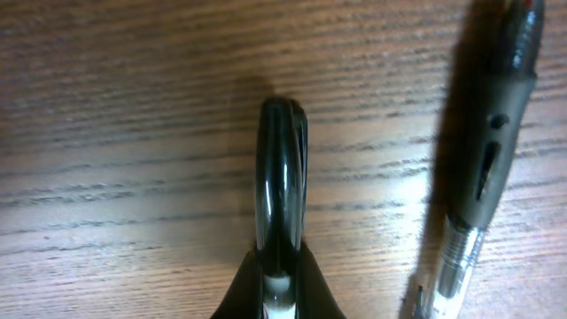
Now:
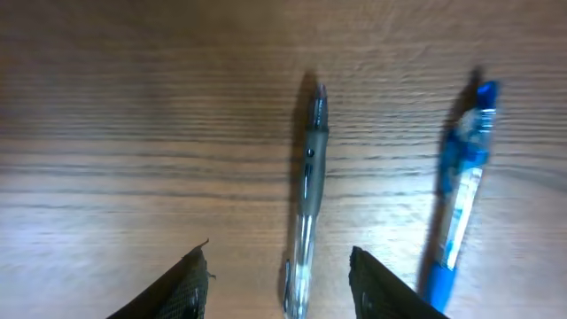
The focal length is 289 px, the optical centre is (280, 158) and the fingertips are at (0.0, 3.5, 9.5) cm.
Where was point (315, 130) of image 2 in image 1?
[510, 78]
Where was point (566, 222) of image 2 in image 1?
out of view
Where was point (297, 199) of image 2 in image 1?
[453, 201]
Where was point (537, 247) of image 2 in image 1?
out of view
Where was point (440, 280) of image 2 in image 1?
out of view
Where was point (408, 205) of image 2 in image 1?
out of view
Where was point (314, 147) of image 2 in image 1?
[507, 110]
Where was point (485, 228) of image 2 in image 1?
out of view
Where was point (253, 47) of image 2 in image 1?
out of view
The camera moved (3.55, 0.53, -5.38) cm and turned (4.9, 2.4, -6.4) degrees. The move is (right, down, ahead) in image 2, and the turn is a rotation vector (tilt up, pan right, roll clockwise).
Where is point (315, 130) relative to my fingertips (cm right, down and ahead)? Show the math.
Match in image 1: (510, 78)
Lens distortion: small
Corrected for the turn = (510, 78) rotated by (-4.9, -2.4, 6.4) degrees = (493, 130)
Parallax in x = 493 − 315 = 178 px
Pixels from centre = 493 − 280 = 213 px
Depth = (focal length × move right − pixels from centre × move ahead) ÷ parallax = (289 × 3.55 − 213 × (-5.38)) ÷ 178 = (1025.95 − (-1145.94)) ÷ 178 = 2171.89 ÷ 178 = 12.2 cm
Right of the camera = (x − centre x) × depth ÷ focal length = (315 − 280) × 12.2 ÷ 289 = 1.5 cm
Down from the camera = (y − centre y) × depth ÷ focal length = (130 − 158) × 12.2 ÷ 289 = -1.2 cm
Offset = (right, down, depth) − fingertips = (1.5, -1.2, 12.2) − (0.0, 3.5, 9.5) = (1.5, -4.7, 2.7) cm
Between the fingers? no
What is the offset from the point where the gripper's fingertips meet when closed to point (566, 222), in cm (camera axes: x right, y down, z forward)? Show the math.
Match in image 1: out of view, so can't triangulate
Estimated depth ≈ 14.5 cm
Right of the camera ≈ 14.5 cm
Down from the camera ≈ 3.3 cm
Offset = (right, down, depth) − fingertips = (14.5, 3.3, 14.5) − (0.0, 3.5, 9.5) = (14.5, -0.2, 5.0) cm
Between the fingers? no
